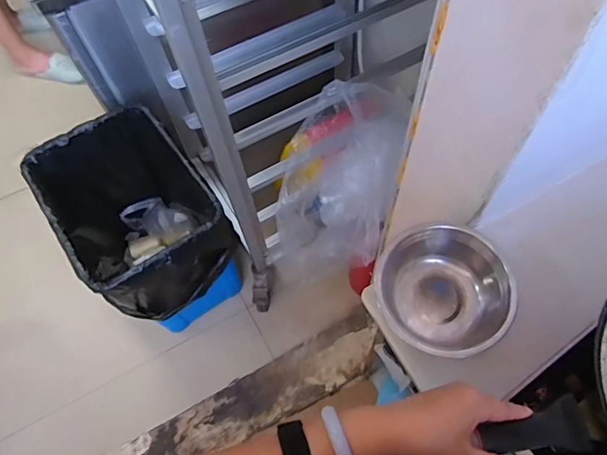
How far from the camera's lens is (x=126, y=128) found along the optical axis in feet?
4.131

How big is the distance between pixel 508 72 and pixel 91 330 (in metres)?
1.386

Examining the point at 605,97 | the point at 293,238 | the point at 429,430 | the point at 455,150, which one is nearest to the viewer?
the point at 429,430

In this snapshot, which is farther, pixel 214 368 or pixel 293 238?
pixel 214 368

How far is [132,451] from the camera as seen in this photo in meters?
1.393

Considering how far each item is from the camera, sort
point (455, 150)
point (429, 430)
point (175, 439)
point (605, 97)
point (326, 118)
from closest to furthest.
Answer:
point (429, 430), point (455, 150), point (605, 97), point (326, 118), point (175, 439)

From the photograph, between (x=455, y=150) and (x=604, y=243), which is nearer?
(x=455, y=150)

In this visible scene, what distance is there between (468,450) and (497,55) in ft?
1.272

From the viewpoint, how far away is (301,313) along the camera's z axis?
1515 mm

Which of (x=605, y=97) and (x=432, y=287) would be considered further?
(x=605, y=97)

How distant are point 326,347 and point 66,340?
78.9 cm

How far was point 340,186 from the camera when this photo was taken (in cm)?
110.1

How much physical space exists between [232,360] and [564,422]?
3.939 feet

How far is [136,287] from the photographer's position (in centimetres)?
108.6

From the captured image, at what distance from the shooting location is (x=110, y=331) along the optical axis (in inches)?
57.50

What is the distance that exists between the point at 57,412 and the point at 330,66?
4.434 ft

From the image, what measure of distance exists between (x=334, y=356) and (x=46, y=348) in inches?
34.41

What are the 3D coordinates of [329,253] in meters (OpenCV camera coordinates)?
(0.069, 0.068, 1.180)

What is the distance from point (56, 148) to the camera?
1.232 m

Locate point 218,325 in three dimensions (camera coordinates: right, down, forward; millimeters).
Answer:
(-268, 318, 1521)

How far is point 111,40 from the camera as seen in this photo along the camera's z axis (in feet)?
3.879

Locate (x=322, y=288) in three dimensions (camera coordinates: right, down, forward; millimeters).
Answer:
(68, 202, 1523)

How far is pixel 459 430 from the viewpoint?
376 mm
